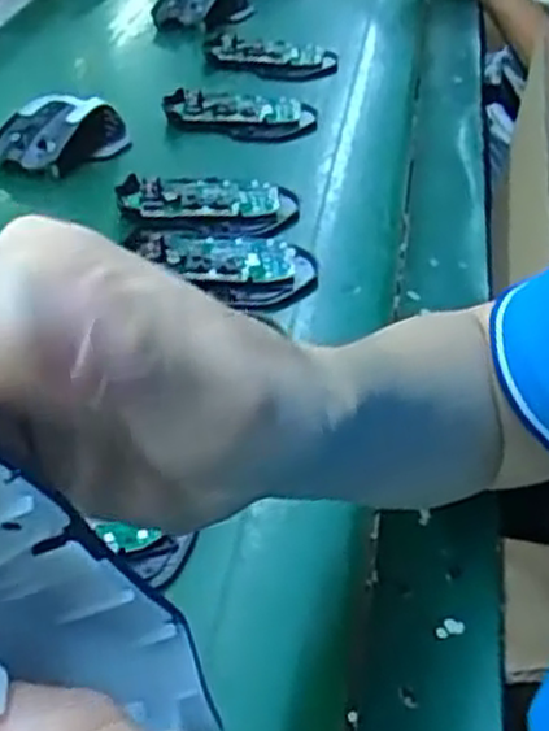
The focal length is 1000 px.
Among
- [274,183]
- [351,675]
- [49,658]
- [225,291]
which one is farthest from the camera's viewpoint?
[274,183]

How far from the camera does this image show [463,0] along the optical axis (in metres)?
1.009

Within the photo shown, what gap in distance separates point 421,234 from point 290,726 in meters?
0.367

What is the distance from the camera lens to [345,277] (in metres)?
0.594

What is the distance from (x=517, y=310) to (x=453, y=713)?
0.481 ft

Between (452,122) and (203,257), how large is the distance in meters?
0.290

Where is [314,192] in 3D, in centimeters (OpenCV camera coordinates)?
(2.6, -11.6, 67.1)

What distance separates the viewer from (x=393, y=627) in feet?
1.278

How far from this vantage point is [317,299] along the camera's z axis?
575 millimetres

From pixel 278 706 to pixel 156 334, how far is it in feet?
0.813

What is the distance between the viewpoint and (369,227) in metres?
0.647

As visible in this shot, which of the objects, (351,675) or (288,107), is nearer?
(351,675)

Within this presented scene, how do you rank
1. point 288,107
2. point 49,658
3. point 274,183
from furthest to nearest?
point 288,107
point 274,183
point 49,658

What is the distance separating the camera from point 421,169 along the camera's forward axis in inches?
28.03

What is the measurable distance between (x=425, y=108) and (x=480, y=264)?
0.248 m

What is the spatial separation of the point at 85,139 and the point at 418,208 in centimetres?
23.6

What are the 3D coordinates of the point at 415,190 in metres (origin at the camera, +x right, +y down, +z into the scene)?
(0.096, -0.121, 0.691)

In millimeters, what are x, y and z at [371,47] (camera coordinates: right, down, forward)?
(88, -292, 916)

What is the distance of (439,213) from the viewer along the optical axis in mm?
668

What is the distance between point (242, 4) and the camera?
959mm

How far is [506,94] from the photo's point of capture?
114.5 cm

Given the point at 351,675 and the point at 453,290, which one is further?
the point at 453,290

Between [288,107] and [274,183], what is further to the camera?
[288,107]
